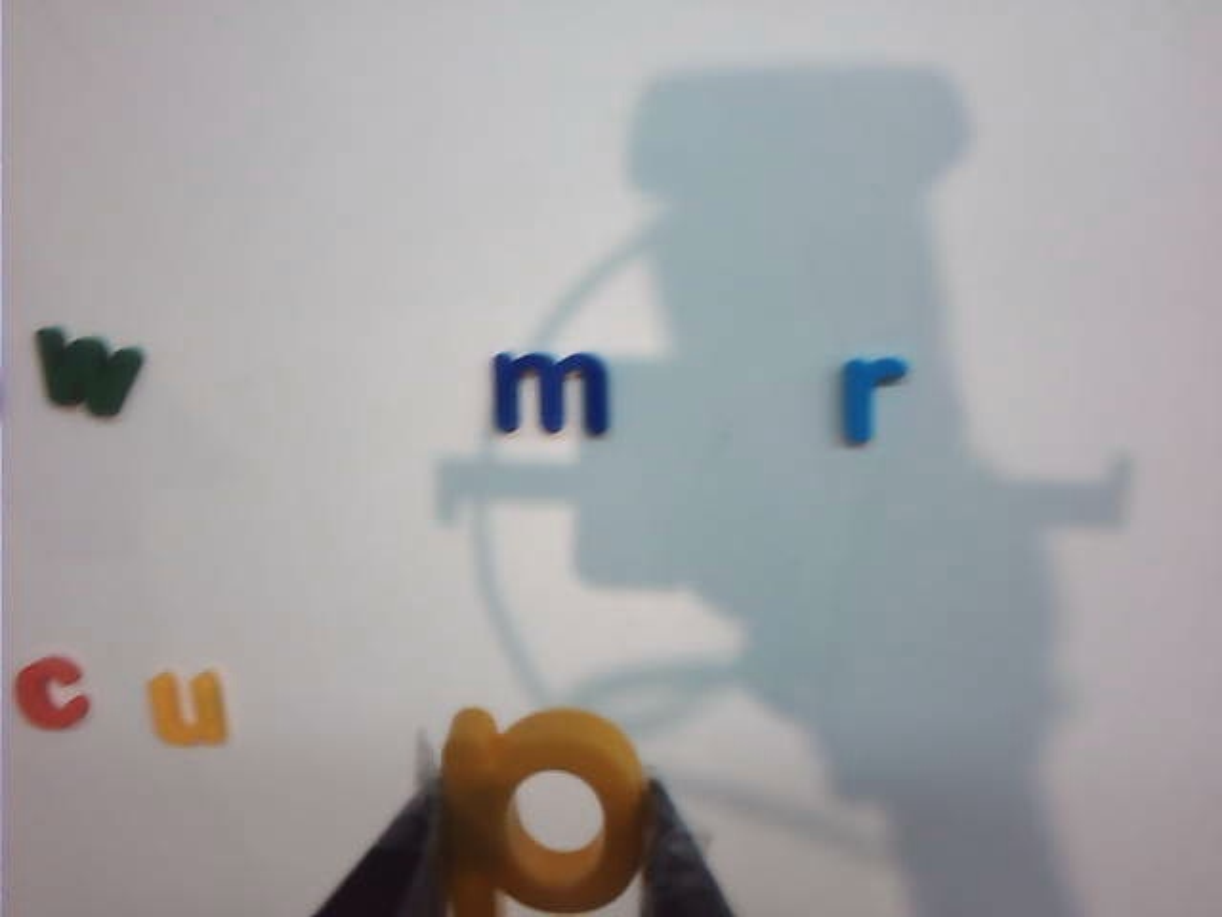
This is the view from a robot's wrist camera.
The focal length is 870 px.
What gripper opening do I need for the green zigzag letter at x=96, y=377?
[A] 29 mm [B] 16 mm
A

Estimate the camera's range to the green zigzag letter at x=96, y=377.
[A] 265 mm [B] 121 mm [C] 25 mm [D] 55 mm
A

